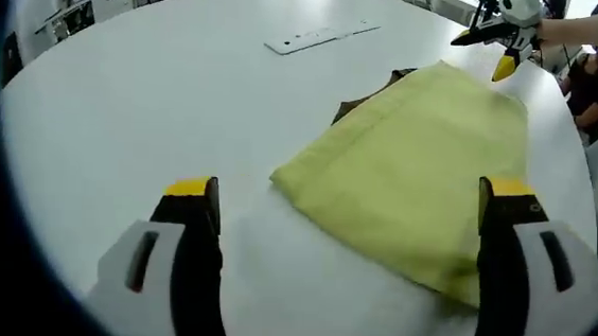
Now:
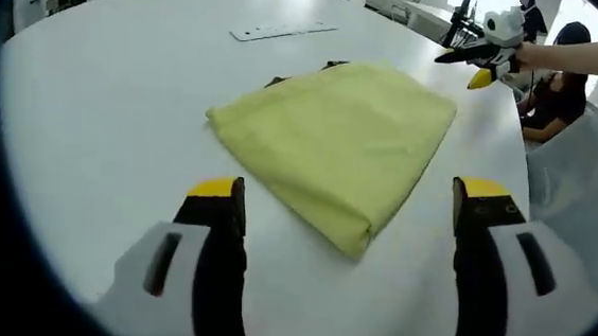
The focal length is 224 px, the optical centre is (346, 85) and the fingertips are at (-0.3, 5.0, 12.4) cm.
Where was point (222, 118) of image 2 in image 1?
[295, 177]
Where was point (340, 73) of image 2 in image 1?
[416, 86]
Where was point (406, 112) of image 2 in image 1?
[492, 125]
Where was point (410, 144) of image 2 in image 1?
[505, 162]
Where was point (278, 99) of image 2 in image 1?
[358, 134]
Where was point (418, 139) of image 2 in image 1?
[510, 156]
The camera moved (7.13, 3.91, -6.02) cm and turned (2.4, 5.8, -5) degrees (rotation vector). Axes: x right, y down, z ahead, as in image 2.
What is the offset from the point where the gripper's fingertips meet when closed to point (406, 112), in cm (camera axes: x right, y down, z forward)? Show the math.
Same point in image 1: (492, 125)
Lens distortion: too large to triangulate
Estimated depth ≈ 33.3 cm
Right of the camera ≈ 9.2 cm
Down from the camera ≈ 4.2 cm
Offset = (right, down, depth) − fingertips = (9.2, 4.2, 33.3) − (-0.3, 5.0, 12.4) = (9.5, -0.8, 20.9) cm
Is that point where the fingertips would close? no
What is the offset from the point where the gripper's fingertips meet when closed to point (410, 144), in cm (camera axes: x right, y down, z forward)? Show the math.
Same point in image 1: (505, 162)
Lens distortion: too large to triangulate
Estimated depth ≈ 27.2 cm
Right of the camera ≈ 8.2 cm
Down from the camera ≈ 7.6 cm
Offset = (right, down, depth) − fingertips = (8.2, 7.6, 27.2) − (-0.3, 5.0, 12.4) = (8.5, 2.6, 14.8) cm
Is that point where the fingertips would close? no
